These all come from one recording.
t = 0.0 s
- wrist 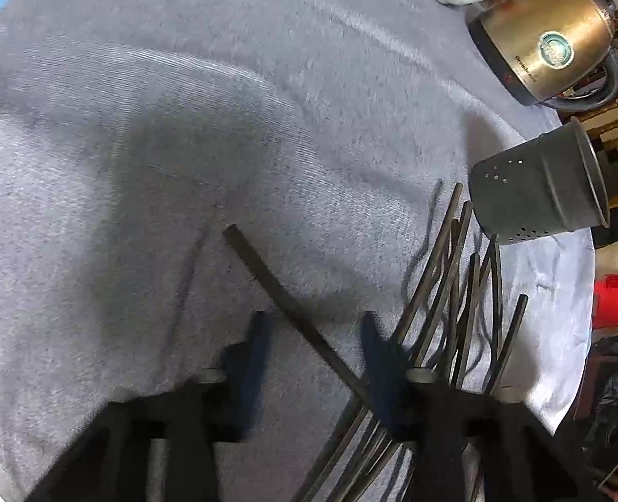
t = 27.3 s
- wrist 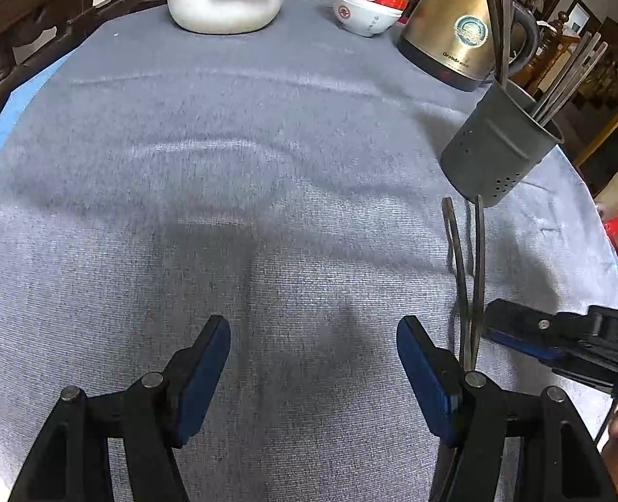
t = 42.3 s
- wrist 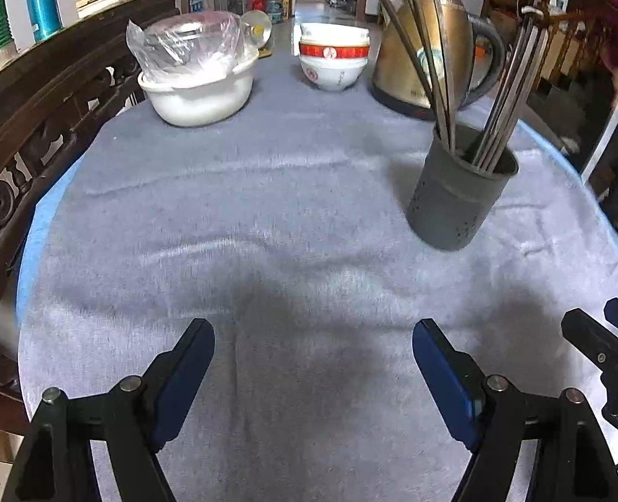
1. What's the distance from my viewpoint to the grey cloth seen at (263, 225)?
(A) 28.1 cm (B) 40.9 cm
A
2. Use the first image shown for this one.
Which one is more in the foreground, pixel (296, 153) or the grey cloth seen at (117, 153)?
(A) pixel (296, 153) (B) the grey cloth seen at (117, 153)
B
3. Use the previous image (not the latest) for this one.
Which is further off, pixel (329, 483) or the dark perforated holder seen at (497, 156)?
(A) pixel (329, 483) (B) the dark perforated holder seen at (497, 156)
B
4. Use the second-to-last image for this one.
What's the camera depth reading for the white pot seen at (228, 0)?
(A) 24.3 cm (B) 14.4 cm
A
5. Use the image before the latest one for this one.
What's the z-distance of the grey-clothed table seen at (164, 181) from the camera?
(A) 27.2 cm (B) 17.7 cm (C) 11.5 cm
B
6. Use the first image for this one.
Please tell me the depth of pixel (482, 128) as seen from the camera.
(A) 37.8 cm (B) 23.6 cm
B
